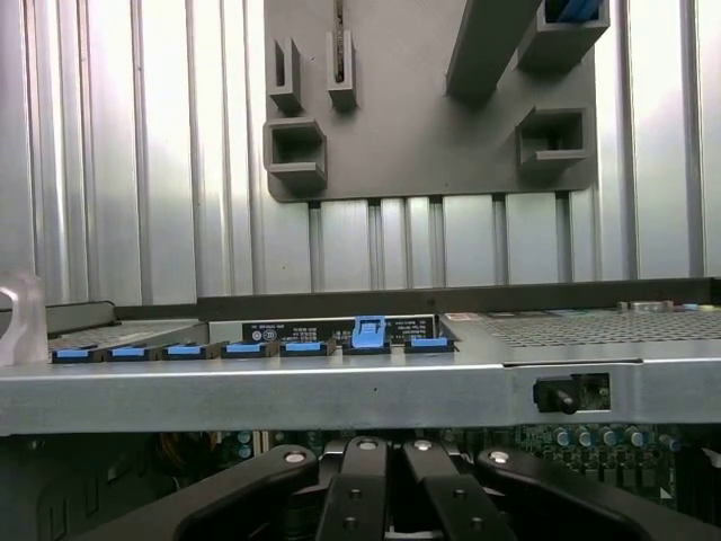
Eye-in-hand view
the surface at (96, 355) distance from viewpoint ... 15.1 cm
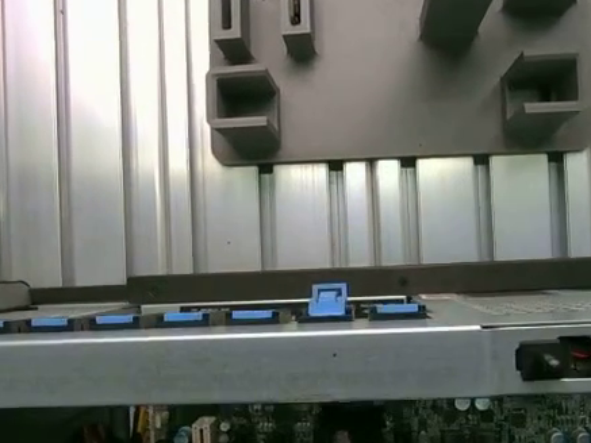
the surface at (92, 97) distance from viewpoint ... 32.3 cm
